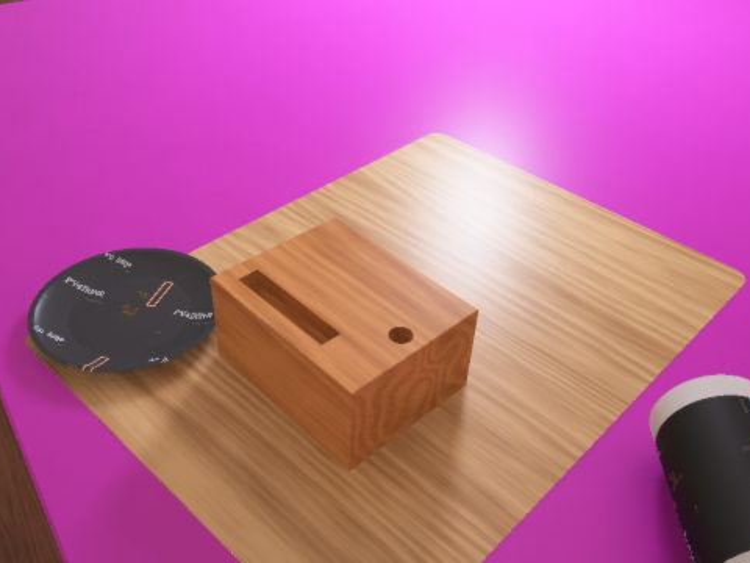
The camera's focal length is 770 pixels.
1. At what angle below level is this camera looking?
39°.
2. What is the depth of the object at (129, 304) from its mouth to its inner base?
0.008 metres.
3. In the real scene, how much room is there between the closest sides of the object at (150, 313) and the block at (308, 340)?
0.009 metres.
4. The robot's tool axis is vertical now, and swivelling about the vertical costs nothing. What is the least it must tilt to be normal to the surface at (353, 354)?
0°.
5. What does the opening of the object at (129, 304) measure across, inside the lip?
0.122 metres.
